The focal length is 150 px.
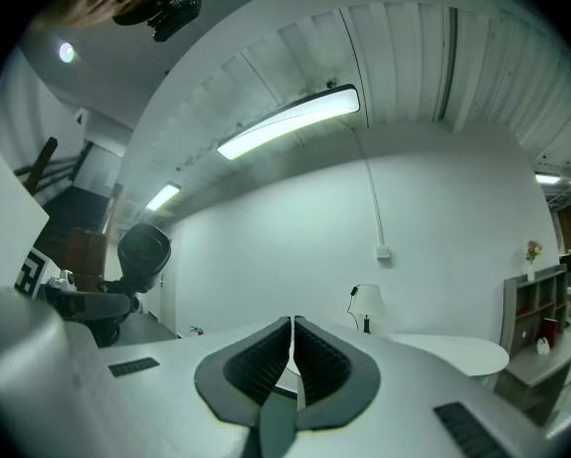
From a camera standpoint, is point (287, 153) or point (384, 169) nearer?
point (384, 169)

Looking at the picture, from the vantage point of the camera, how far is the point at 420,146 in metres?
0.964

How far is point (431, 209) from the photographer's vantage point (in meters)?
0.829

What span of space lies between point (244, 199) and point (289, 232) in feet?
2.615

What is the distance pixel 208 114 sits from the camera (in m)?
1.156

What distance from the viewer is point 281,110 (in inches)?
35.37

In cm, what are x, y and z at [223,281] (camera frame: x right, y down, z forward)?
(-72.2, 59.3, 161.5)

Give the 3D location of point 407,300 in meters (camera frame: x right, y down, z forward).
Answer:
(0.810, 0.463, 0.761)

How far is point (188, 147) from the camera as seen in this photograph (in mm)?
1510

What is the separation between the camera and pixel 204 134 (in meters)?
1.376

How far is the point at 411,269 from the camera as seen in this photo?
80.7 cm

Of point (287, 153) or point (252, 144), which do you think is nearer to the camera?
point (252, 144)

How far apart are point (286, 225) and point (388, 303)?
1.032m

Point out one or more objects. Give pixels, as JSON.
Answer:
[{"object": "hair dryer", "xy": [143, 251]}, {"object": "table", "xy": [453, 351]}]

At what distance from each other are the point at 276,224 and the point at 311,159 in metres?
0.756

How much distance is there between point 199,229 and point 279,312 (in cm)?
173.5

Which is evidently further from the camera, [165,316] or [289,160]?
[165,316]

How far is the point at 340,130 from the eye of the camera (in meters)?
1.342
